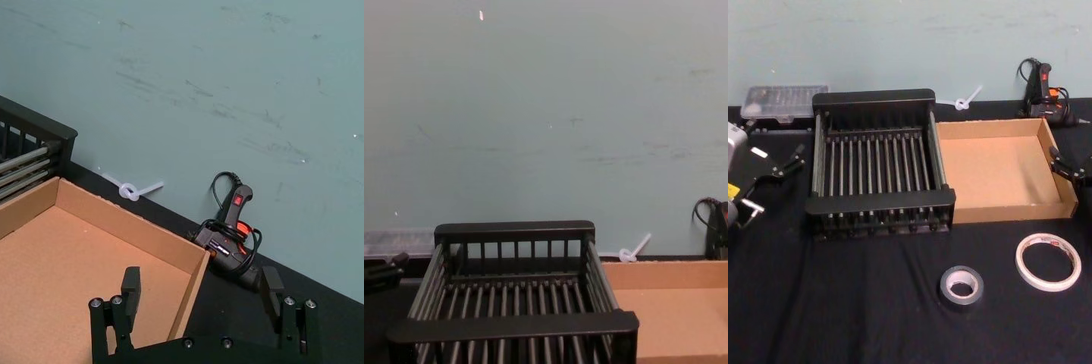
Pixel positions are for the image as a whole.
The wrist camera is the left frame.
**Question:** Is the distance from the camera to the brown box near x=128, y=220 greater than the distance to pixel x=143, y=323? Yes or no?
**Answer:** yes

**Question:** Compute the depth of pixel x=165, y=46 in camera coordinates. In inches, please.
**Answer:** 14.7 inches

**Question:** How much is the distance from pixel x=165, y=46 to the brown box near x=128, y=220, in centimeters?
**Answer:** 21.8 centimeters

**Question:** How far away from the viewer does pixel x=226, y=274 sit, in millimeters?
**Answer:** 351 millimeters

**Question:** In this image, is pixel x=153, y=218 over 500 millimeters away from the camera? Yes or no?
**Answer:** no

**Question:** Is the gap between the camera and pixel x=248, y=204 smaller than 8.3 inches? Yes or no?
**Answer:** no

